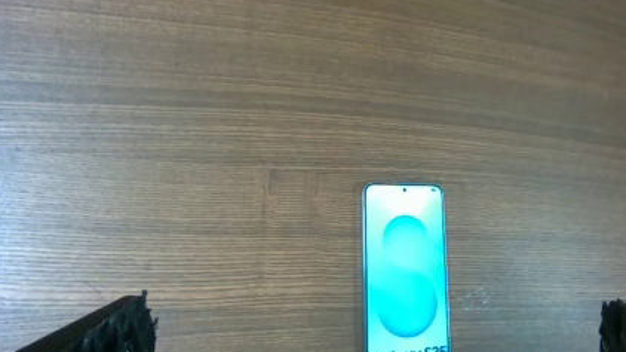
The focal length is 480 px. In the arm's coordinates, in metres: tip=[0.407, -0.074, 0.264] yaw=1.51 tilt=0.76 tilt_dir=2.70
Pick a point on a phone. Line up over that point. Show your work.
Phone: at (404, 207)
Going straight down, the gripper lands at: (259, 284)
Offset right in the image ≈ 0.110 m
Offset up in the image ≈ 0.062 m
Image right, in the arm's axes = (cos(yaw), sin(yaw)) = (cos(1.51), sin(1.51)) = (0.061, 0.998)
Image up, in the arm's axes = (-sin(yaw), cos(yaw)) = (-0.998, 0.061)
Move = offset right × image right + offset up × image up = 0.110 × (0.061, 0.998) + 0.062 × (-0.998, 0.061) = (-0.055, 0.114) m
Goal = tip + move = (0.407, -0.074) + (-0.055, 0.114) = (0.352, 0.040) m
Length of the move = √((-0.055)² + 0.114²) = 0.127 m
Lined up before the move (within 0.02 m)? 0.127 ≥ 0.02, so no
